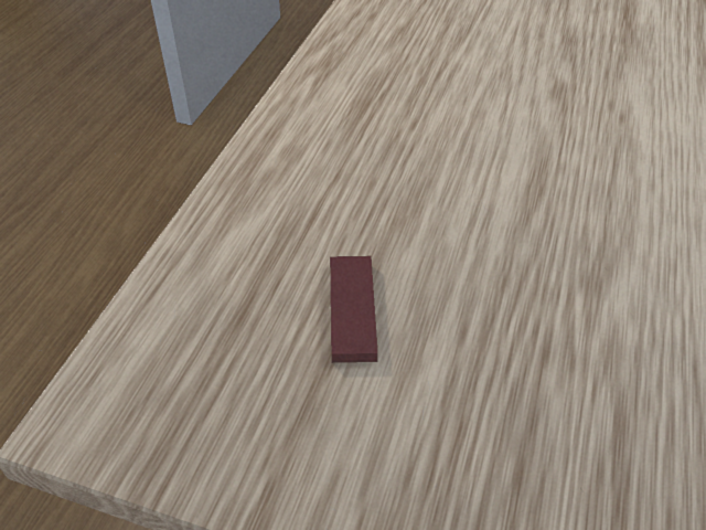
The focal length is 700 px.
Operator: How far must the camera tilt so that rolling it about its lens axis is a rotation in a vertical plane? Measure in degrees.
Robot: 47°.
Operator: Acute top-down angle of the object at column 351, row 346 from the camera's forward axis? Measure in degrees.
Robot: 2°.
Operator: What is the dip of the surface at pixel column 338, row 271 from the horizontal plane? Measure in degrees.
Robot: 0°.
